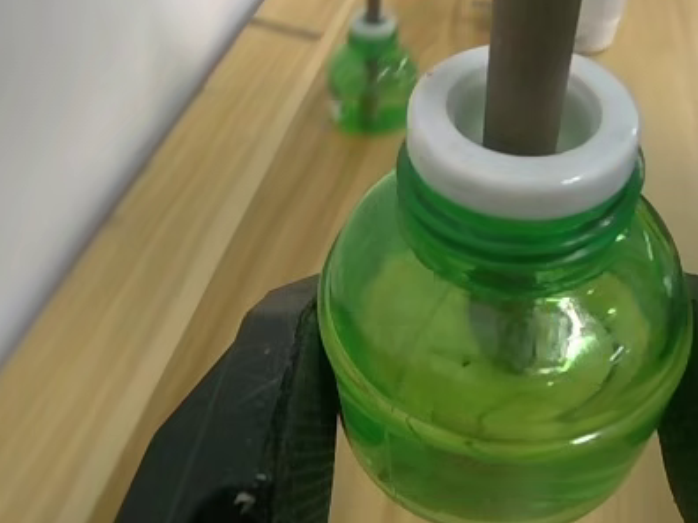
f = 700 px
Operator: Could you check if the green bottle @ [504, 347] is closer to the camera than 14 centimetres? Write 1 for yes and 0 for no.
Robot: 1
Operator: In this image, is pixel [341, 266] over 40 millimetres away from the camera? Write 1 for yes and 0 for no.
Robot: 1
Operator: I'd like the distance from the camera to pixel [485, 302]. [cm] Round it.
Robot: Depth: 7 centimetres.
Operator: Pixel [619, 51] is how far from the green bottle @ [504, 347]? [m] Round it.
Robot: Approximately 0.35 metres.
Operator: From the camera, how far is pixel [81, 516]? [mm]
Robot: Its depth is about 217 millimetres.
